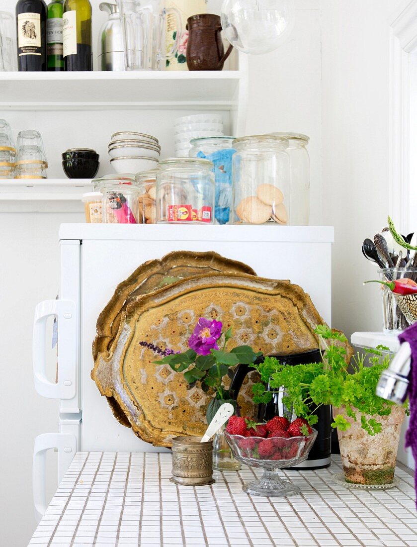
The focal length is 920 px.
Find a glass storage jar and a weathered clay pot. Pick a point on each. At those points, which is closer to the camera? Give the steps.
Glass storage jar: at (297, 176), depth ≈ 224.9 cm
Weathered clay pot: at (371, 448), depth ≈ 170.5 cm
Depths: 170.5 < 224.9
Closer to the camera: weathered clay pot
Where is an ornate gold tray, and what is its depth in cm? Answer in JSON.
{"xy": [173, 327], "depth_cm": 194.8}
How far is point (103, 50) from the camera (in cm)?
251.8
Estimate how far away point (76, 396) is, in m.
1.970
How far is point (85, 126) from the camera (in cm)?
270.4
